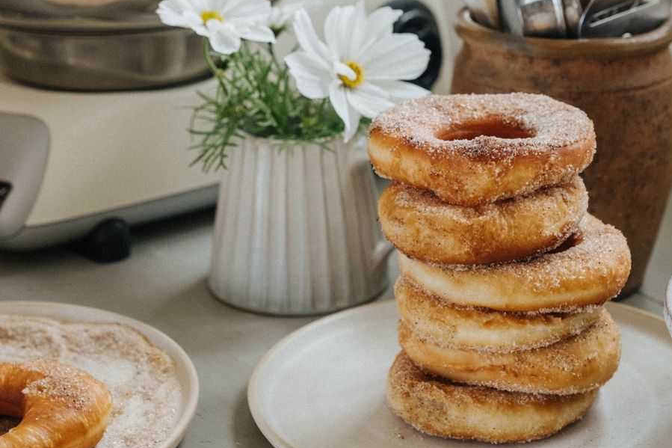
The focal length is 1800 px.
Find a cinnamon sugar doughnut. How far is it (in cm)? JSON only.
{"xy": [537, 275], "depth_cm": 81.5}
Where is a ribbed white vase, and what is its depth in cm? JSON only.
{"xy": [298, 229], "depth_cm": 96.9}
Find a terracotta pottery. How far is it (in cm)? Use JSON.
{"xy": [611, 105], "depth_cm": 95.5}
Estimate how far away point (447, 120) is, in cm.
86.3
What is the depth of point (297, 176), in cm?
96.6
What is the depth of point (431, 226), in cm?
82.1
